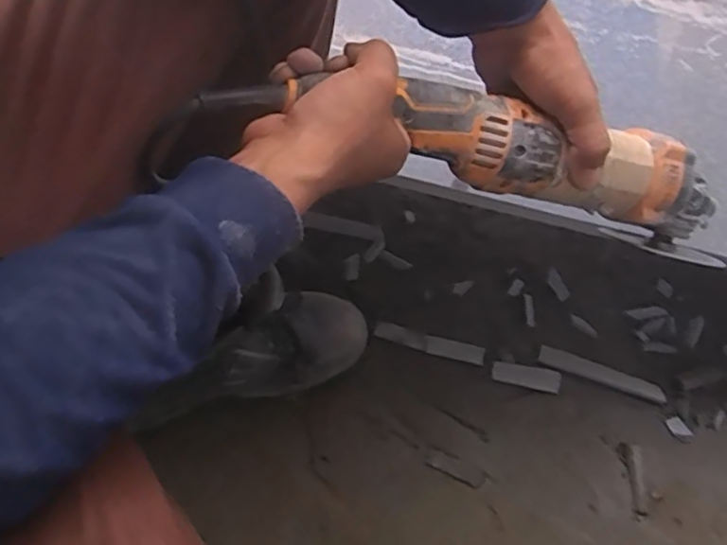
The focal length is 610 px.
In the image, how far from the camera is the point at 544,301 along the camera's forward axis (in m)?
0.74

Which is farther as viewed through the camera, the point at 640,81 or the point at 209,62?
the point at 640,81

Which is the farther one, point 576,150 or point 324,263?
point 324,263

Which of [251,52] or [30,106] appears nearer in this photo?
[30,106]

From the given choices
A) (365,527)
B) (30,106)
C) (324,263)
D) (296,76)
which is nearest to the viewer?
(30,106)

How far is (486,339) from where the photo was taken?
705mm

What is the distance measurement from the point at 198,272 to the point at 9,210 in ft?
0.34

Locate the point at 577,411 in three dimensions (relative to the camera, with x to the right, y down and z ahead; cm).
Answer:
(24.0, 15.5, 68.1)

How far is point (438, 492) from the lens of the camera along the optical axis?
63.0cm

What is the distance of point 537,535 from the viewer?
2.009 ft

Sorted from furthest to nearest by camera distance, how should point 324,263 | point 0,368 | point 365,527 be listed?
point 324,263
point 365,527
point 0,368

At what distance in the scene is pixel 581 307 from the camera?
0.74 metres

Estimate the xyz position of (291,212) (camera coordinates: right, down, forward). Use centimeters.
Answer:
(-3.8, -3.2, 32.1)

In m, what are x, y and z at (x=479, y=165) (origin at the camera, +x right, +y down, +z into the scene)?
(0.080, -0.075, 0.423)

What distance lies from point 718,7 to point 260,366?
68.6 cm

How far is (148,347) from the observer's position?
26.3cm

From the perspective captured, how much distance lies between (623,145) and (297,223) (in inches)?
10.81

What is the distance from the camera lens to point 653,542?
62.3cm

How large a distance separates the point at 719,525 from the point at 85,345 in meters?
0.67

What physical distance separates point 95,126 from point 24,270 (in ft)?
0.38

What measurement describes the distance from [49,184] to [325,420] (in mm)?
431

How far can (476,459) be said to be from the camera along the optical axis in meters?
0.65

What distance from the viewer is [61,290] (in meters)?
0.25
